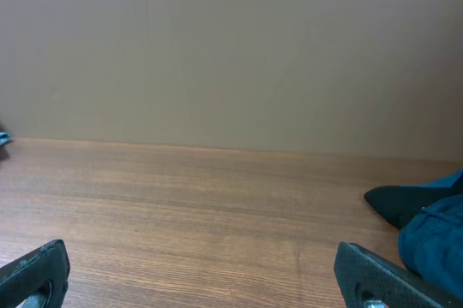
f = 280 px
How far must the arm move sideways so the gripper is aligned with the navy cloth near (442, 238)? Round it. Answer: right by 25 centimeters
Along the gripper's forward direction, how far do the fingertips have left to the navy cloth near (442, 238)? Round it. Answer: approximately 16 centimeters
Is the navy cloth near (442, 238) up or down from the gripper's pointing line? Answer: down
